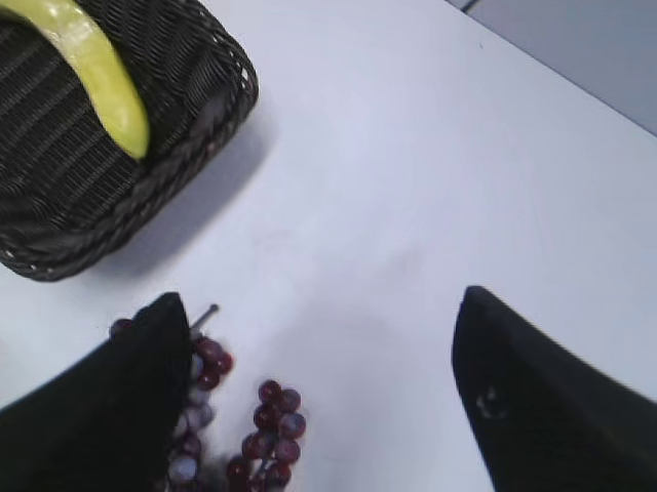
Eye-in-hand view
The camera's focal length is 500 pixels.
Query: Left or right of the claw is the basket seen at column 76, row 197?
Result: Left, I think.
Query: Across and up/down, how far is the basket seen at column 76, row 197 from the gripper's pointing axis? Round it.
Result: It's 0.18 m left and 0.06 m down.
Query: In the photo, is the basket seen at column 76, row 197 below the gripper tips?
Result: No.
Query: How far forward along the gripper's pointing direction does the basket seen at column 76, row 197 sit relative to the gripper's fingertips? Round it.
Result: 0.26 m or so.
